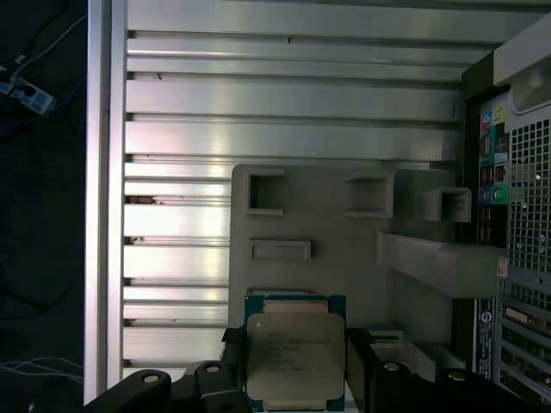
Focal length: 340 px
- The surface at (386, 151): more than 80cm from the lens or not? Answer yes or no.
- No.
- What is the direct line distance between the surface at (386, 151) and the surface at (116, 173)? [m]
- 0.262m.
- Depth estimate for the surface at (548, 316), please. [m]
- 0.246m.
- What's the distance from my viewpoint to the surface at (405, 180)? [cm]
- 32.7cm.
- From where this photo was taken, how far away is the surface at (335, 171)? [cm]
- 32.4cm.
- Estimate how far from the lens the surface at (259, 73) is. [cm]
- 32.8cm.
